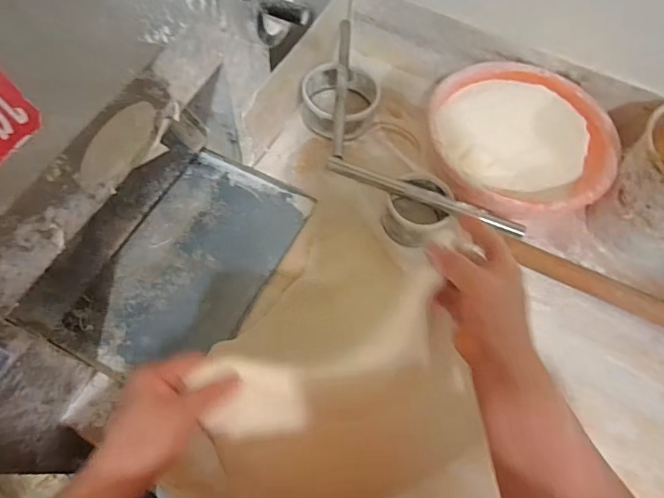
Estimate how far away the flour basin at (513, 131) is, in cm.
72.1
